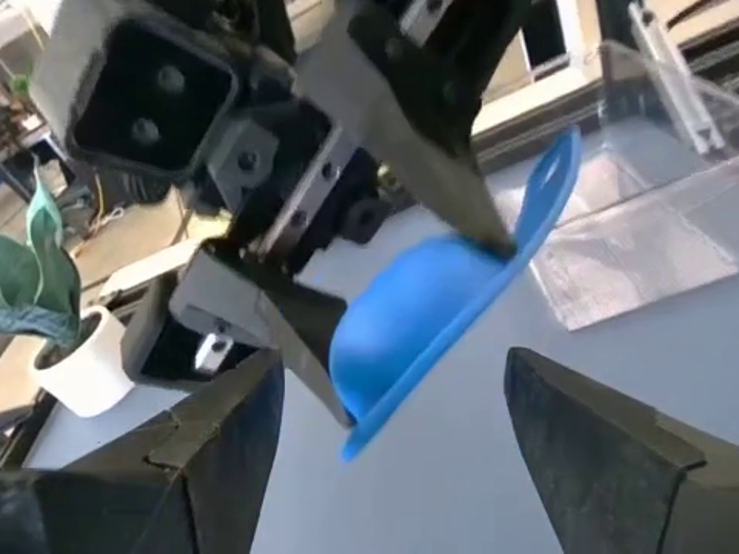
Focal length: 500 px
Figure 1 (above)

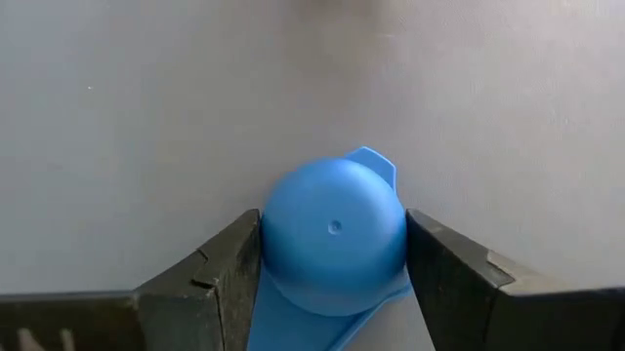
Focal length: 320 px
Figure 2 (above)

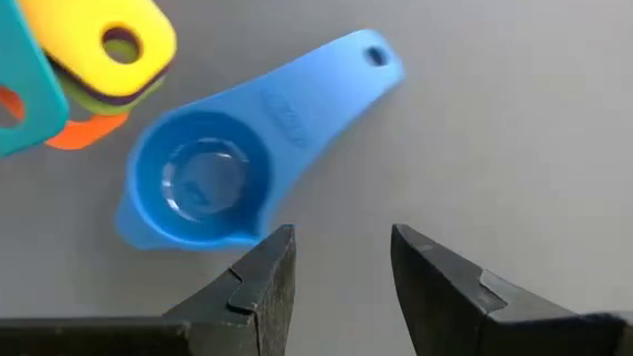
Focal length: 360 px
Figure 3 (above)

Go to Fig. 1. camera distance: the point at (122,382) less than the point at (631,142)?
No.

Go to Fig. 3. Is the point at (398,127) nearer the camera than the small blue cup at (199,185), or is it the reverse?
small blue cup at (199,185)

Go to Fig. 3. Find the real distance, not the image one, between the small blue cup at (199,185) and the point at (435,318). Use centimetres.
11.6

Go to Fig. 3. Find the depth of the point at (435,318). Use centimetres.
7.5

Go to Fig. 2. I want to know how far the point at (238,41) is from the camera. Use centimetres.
15.0

